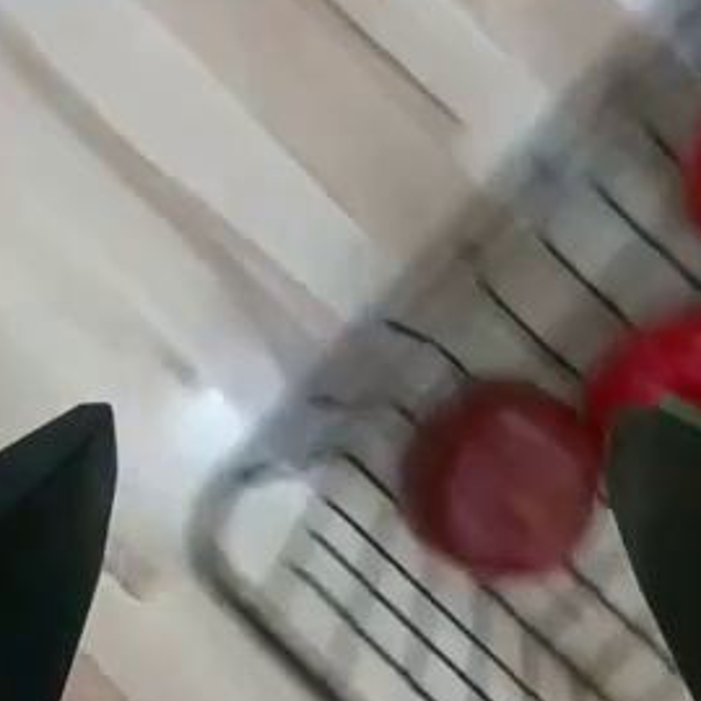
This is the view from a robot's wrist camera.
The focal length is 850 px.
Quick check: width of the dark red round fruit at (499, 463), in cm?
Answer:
Roughly 6.1 cm.
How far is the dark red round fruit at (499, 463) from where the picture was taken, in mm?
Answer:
Its depth is about 265 mm.
